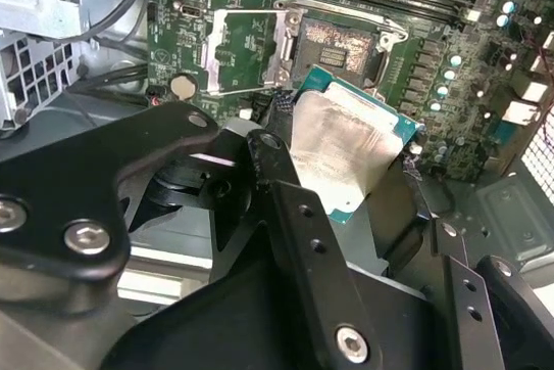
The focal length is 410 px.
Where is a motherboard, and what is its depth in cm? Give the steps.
Position in the image: (427, 16)
Edge pixels: (149, 4), (534, 57)
Span in the image = √((534 - 149)² + (57 - 4)²) = 389 px
True span ≈ 28.9 cm
Depth = focal length · true span / span in the image = 410 · 28.9 / 389 = 30.5 cm
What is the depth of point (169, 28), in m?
0.306
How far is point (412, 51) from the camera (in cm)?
31.2
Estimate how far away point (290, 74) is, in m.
0.321
